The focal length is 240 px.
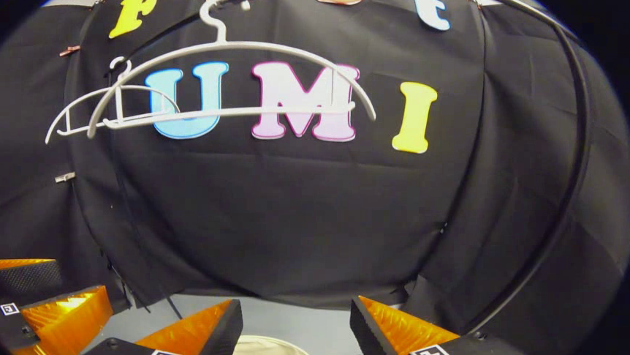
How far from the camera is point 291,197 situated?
876 millimetres

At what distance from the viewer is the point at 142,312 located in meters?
0.841

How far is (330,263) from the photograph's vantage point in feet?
3.310

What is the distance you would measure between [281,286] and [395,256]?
1.948 feet

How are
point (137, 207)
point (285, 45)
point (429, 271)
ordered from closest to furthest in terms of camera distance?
point (285, 45) < point (137, 207) < point (429, 271)

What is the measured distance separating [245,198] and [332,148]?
1.279 ft

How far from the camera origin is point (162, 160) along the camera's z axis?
2.538 feet

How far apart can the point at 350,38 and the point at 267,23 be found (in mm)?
294

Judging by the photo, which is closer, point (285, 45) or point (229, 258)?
point (285, 45)

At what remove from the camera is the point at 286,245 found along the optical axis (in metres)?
0.947

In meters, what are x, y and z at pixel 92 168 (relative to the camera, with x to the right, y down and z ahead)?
(-0.975, -0.079, 0.685)

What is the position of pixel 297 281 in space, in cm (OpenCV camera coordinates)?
(-7.8, 56.1, 101.8)

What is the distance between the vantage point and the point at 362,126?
0.817 metres

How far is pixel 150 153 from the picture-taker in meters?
0.754

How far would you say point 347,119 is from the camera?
80.1 centimetres

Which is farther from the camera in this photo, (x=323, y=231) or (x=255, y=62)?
(x=323, y=231)

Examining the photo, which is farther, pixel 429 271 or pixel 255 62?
pixel 429 271

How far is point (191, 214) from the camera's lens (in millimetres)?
862

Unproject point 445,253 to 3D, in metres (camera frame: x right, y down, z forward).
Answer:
(0.671, 0.411, 0.994)

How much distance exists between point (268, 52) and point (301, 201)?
0.634m

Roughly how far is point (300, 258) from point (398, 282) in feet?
2.052

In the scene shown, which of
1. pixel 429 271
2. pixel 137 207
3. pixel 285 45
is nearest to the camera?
pixel 285 45

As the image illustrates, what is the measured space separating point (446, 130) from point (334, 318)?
1.092m
